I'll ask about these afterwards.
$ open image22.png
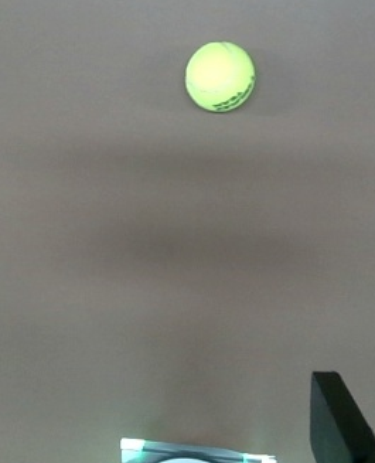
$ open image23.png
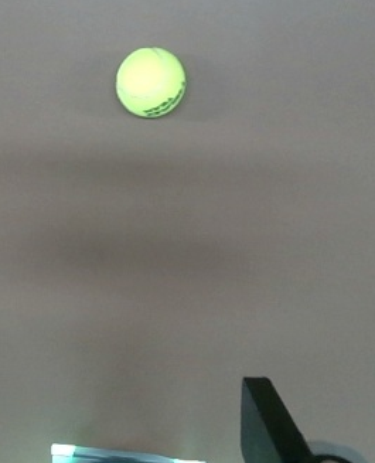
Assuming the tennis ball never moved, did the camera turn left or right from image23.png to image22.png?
Left
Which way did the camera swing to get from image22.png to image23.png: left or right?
Right
